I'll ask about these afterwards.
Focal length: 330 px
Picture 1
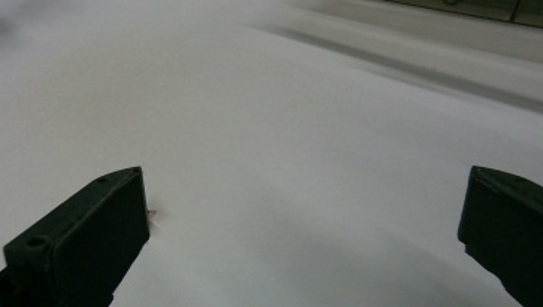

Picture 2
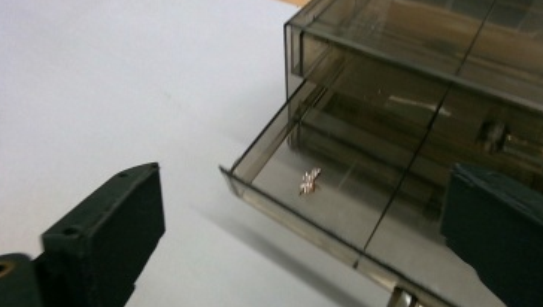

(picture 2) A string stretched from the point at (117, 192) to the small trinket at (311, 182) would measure 166 mm.
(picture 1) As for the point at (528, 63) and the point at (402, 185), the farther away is the point at (528, 63).
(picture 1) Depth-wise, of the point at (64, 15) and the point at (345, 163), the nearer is the point at (345, 163).
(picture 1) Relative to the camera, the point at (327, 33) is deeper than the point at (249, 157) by 57 mm.
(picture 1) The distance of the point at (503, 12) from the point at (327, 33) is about 108 mm.
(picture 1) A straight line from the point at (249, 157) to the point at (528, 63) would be 155 mm long.
